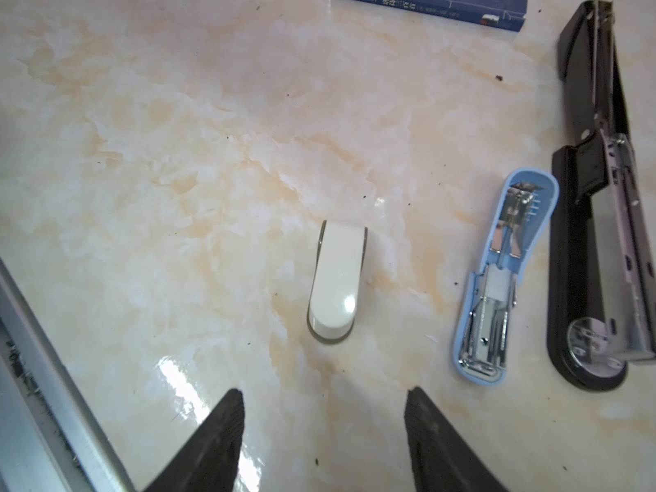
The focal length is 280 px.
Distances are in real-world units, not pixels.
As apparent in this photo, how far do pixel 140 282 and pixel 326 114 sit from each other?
0.579 feet

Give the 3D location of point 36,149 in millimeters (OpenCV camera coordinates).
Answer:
(-225, -70, 208)

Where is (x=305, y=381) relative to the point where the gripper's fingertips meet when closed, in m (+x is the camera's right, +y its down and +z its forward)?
(-0.010, 0.020, 0.058)

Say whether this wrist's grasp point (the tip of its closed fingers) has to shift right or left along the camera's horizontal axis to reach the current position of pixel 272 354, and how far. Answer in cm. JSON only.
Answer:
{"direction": "left", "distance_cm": 2.9}

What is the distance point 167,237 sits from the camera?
18.3 cm

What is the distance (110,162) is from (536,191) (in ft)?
0.935

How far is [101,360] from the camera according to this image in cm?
15.5

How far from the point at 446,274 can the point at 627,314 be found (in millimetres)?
83

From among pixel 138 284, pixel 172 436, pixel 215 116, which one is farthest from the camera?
pixel 215 116

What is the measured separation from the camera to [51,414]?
0.146 meters

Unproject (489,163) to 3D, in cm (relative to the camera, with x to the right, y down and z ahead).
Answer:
(11.9, -5.7, 20.7)

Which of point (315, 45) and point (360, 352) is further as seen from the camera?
point (315, 45)

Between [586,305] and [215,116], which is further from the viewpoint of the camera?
[215,116]

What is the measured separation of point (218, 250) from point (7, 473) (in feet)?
0.476

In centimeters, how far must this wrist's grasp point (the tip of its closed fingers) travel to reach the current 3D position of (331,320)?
3.7

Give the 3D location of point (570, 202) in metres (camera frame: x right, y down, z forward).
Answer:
(0.161, -0.027, 0.187)

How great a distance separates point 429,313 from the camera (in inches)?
6.55

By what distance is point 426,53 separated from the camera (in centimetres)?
25.0

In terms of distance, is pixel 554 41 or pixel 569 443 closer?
pixel 569 443

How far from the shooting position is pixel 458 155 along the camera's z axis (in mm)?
209

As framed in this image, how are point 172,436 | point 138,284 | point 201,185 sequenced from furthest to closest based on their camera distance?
point 201,185
point 138,284
point 172,436

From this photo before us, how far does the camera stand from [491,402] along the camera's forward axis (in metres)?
0.150

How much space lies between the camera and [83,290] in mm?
169

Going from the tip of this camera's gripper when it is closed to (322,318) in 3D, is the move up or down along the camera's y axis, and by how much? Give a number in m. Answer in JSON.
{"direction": "up", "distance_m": 0.019}

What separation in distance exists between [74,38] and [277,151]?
236 millimetres

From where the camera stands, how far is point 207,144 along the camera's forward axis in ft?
0.693

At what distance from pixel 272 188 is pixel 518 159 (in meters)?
0.183
